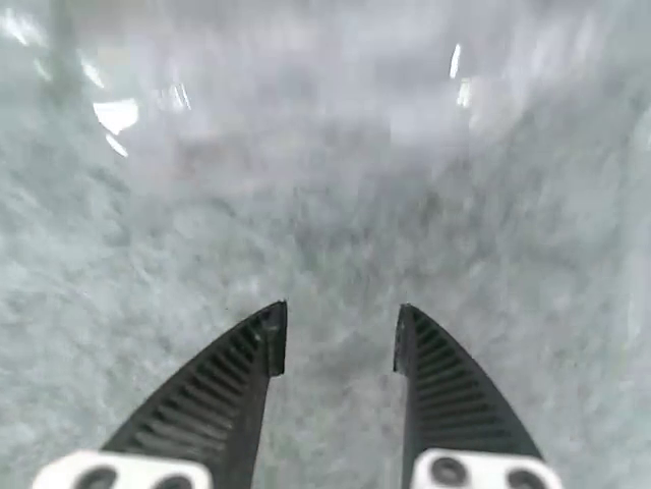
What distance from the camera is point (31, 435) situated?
13.6 centimetres

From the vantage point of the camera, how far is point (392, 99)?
12.8cm

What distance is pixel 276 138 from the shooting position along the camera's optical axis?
0.418ft

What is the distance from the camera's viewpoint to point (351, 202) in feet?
0.436

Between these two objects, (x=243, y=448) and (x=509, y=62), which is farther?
(x=509, y=62)

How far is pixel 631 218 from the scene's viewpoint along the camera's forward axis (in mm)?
143

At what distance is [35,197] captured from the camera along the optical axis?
125 millimetres

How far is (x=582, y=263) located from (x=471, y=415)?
3.09 inches

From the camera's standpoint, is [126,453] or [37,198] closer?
[126,453]

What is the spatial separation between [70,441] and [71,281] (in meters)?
0.050

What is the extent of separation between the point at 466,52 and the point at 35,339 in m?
0.146

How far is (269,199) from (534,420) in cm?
11.3

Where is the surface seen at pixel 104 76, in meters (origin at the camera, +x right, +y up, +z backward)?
(-0.060, 0.044, -0.120)

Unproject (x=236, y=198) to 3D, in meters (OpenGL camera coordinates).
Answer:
(-0.028, 0.013, -0.130)

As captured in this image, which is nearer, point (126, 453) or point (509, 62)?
point (126, 453)

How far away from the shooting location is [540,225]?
0.140 meters

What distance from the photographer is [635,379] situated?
155 mm

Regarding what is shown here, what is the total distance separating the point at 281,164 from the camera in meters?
0.129

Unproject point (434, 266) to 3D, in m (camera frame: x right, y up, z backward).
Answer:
(0.031, -0.006, -0.139)

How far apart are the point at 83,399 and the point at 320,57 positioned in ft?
0.394

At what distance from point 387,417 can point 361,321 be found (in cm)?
3.3
